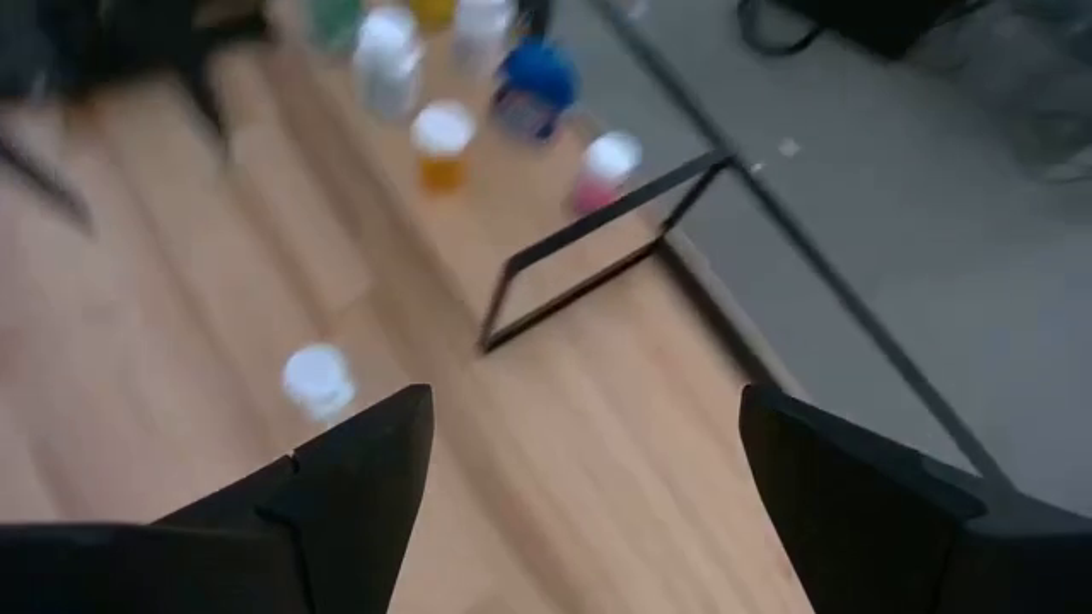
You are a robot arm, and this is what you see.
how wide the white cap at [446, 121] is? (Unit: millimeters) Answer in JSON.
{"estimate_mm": 50}
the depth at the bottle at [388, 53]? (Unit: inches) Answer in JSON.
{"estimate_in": 17.8}
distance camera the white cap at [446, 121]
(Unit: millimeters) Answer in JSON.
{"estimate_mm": 447}
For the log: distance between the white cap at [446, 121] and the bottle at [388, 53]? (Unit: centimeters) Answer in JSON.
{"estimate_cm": 7.5}
